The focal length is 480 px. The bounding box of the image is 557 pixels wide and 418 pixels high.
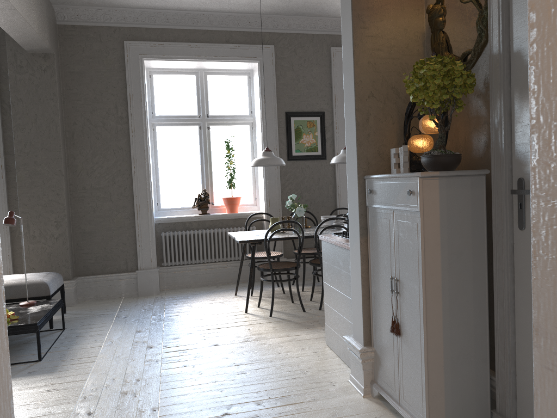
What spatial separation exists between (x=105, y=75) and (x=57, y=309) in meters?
2.75

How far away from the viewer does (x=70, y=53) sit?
5433mm

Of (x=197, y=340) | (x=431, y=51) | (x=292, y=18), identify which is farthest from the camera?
(x=292, y=18)

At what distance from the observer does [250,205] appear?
6428 millimetres

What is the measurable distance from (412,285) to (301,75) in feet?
14.4

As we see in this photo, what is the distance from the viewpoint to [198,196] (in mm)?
6085

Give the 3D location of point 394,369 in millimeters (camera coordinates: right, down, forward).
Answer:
(504, 847, 2548)

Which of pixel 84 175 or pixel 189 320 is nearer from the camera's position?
pixel 189 320

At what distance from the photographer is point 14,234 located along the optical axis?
211 inches

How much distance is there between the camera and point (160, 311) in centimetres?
495

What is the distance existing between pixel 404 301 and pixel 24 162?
15.0 feet

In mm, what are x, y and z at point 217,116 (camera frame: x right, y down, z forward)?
(-1060, -1206, 6267)

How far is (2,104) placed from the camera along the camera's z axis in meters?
5.28

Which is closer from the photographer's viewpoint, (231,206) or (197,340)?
(197,340)

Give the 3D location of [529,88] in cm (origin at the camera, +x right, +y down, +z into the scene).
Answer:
(45, -23, 94)

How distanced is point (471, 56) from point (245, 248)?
11.7 feet

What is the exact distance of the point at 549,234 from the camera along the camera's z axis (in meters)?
0.91

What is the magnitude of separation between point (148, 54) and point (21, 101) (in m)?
1.45

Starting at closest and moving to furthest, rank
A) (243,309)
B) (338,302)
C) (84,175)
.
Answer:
1. (338,302)
2. (243,309)
3. (84,175)

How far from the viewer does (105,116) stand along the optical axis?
555cm

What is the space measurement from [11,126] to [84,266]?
5.69ft

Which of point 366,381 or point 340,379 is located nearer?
point 366,381

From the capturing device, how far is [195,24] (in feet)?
18.9
